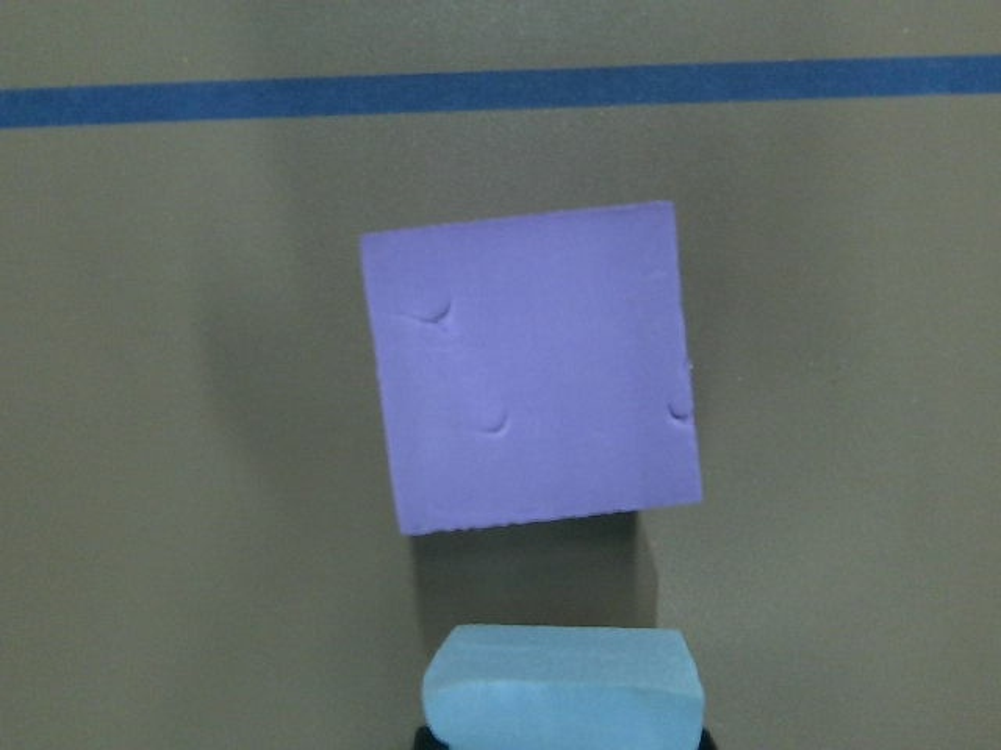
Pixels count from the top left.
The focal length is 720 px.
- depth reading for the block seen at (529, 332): 14.0 cm.
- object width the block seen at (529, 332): 6.0 cm.
